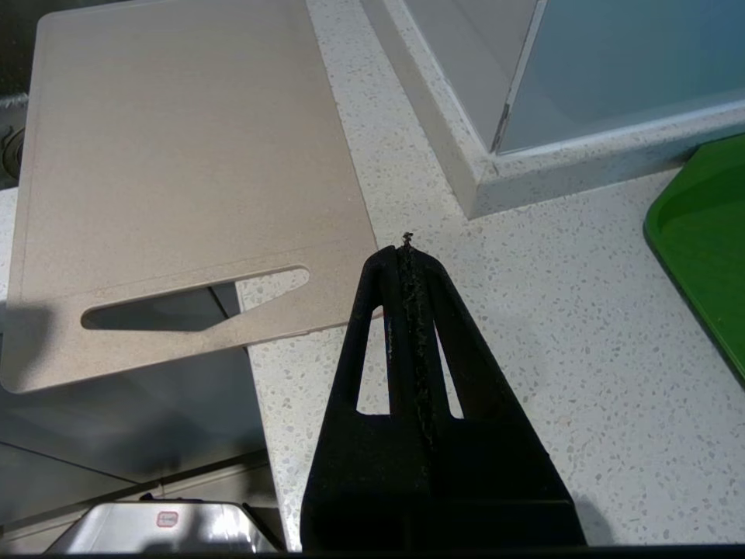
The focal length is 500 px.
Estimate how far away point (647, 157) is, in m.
0.336
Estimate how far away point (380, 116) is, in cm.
39.3
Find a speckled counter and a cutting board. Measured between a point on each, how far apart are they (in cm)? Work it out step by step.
Speckled counter: pixel (554, 325), depth: about 30.2 cm
Cutting board: pixel (181, 178), depth: about 36.4 cm
Offset across the image: about 26.7 cm
Depth offset = 36.4 - 30.2 = 6.2 cm
Straight-line distance = sqrt(offset across the image^2 + depth offset^2) = sqrt(26.7^2 + 6.2^2) = 27.4 cm
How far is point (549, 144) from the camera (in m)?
0.322
